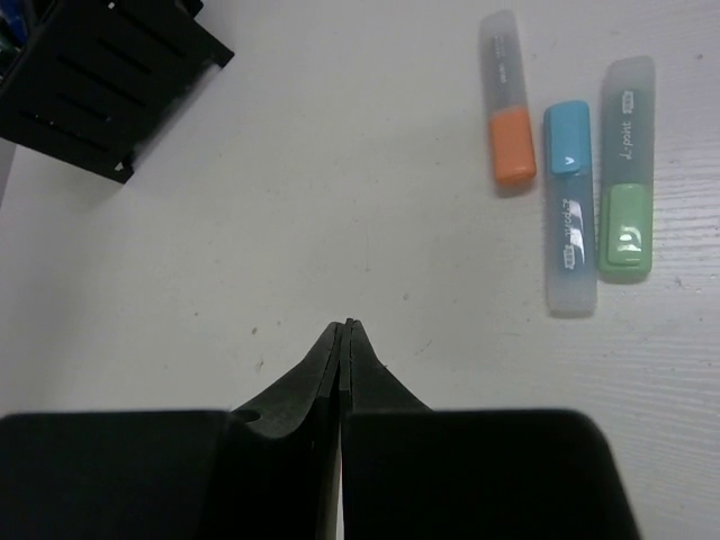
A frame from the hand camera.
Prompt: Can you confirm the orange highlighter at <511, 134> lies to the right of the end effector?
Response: yes

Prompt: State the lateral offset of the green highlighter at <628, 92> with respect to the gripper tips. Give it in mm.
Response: 145 right

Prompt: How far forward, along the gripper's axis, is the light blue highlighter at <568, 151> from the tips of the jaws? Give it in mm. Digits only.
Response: 119

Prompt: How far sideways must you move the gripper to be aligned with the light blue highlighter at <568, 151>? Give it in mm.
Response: 116 right

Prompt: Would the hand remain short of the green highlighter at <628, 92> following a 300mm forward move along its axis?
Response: no

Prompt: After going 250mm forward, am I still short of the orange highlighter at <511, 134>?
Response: no

